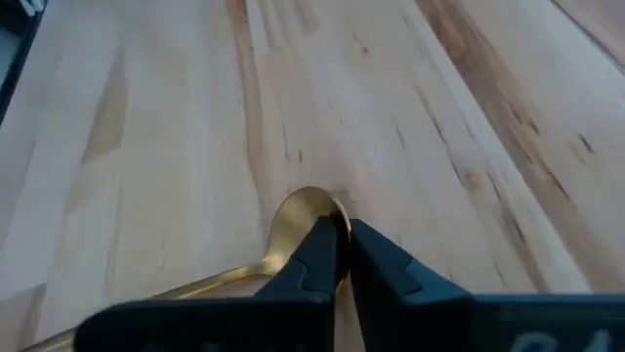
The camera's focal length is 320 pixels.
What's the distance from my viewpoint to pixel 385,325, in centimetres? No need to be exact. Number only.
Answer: 7
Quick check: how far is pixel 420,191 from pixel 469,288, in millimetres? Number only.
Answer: 36
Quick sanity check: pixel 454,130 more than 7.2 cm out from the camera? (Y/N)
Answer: Y
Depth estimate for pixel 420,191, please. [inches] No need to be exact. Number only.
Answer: 5
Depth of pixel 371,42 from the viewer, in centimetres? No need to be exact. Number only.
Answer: 15
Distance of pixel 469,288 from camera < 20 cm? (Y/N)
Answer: Y
